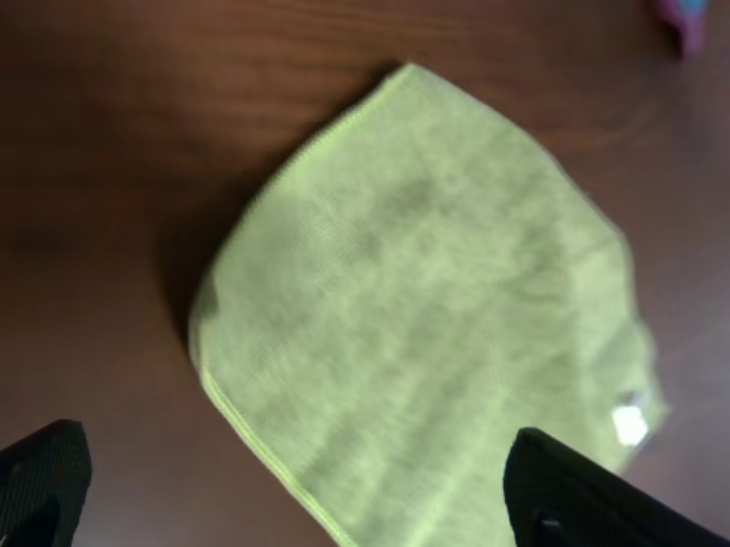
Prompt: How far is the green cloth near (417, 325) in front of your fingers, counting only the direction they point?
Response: 5 inches.

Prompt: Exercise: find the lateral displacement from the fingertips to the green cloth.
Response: Right by 2 inches.

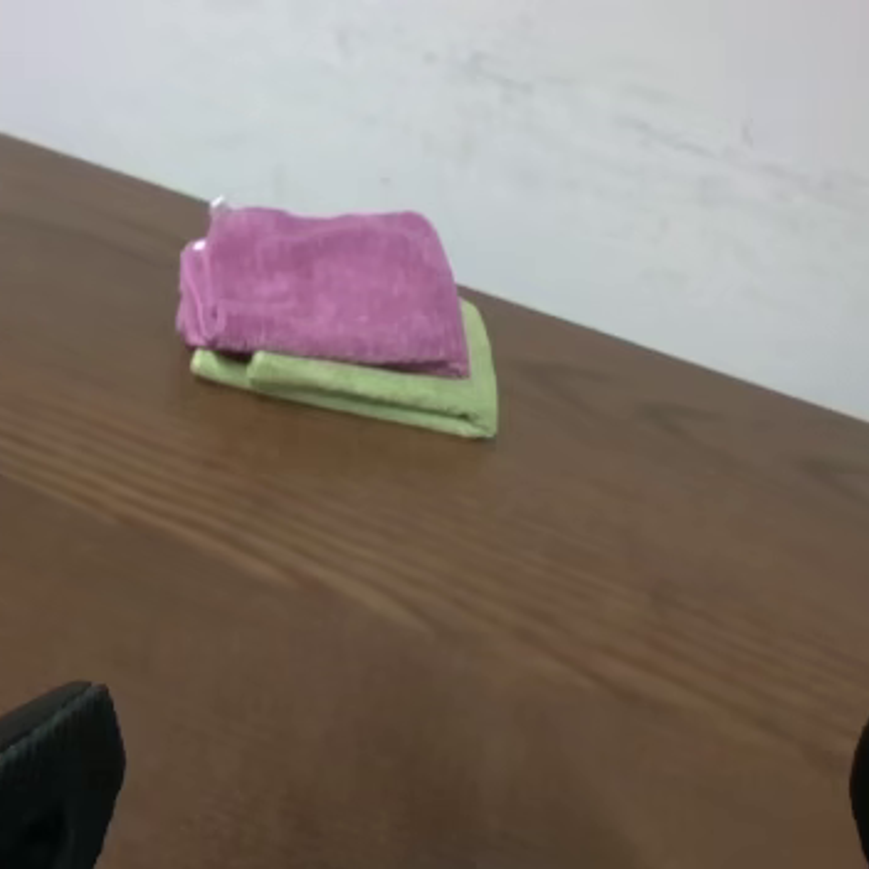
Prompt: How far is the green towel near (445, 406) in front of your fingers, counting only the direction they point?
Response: 13 inches.

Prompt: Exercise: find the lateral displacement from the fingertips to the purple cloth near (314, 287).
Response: Left by 4 inches.

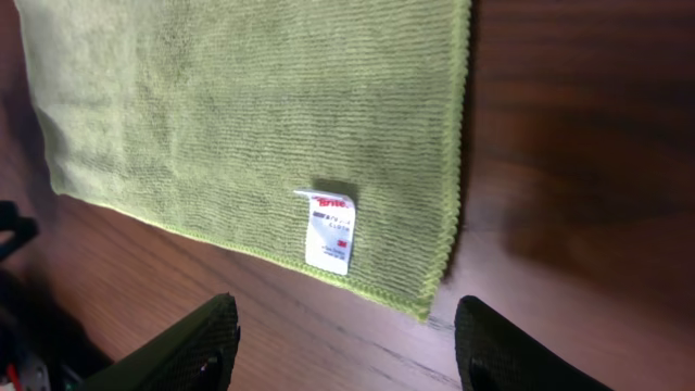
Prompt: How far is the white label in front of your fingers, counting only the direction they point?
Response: 2 inches.

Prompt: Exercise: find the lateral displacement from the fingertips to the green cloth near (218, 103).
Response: Left by 2 inches.

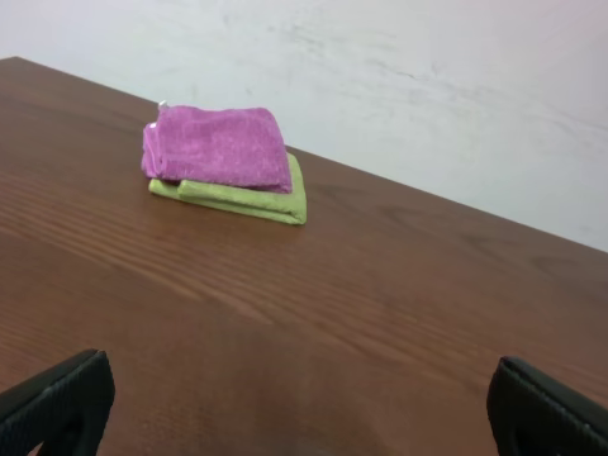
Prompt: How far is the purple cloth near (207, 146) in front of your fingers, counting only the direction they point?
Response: 14 inches.

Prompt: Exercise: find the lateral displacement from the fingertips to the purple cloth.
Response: Left by 4 inches.

